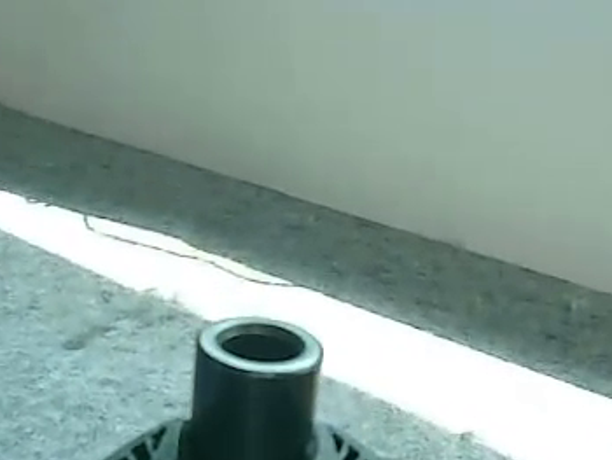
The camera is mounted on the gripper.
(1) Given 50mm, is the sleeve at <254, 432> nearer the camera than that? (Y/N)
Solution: N
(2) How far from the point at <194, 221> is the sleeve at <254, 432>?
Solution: 41.7cm
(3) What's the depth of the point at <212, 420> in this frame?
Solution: 11.1cm
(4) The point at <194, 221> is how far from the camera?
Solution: 51.9cm
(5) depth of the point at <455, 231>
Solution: 51.3cm
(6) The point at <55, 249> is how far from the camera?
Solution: 46.9cm
